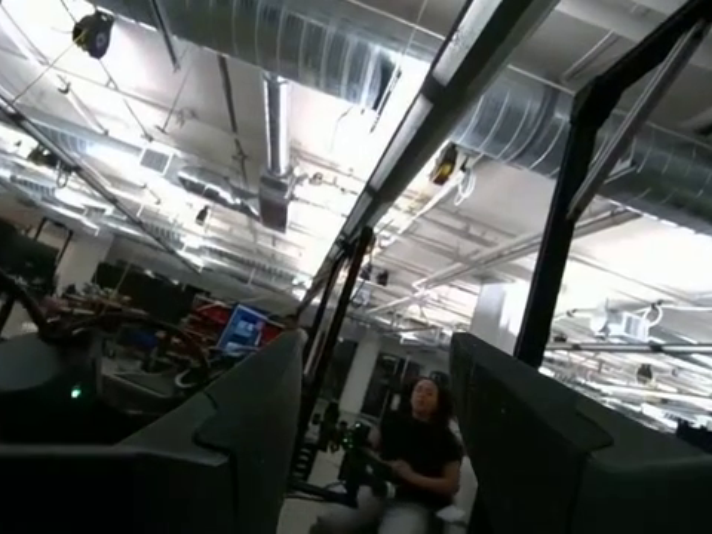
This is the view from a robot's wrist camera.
**From the camera's point of view, how much farther is the surface at (282, 122) than the surface at (404, 135)? Report lengths in feet. Round it. Tell me briefly.**
Something like 5 feet.

**Say the depth of the surface at (531, 147). Report lengths in feet. Round it. Answer in a sentence.**
It's about 8 feet away.

**Depth of the surface at (420, 272) from the viewer? Report lengths in feet. Round it. Answer in a sentence.**
Its depth is about 19 feet.

**Give me the range from the camera to the surface at (662, 150). Report lengths in feet. Round it. Answer in a sentence.**
I'd estimate 8 feet.

**So which is further, the surface at (465, 416) or the surface at (543, 111)? Answer in a sentence.**
The surface at (543, 111) is deeper.

**Taking depth into account, what's the distance between the surface at (662, 150) and the surface at (282, 122)? Report lengths in feet. Round it. Tell me briefly.**
Roughly 8 feet.

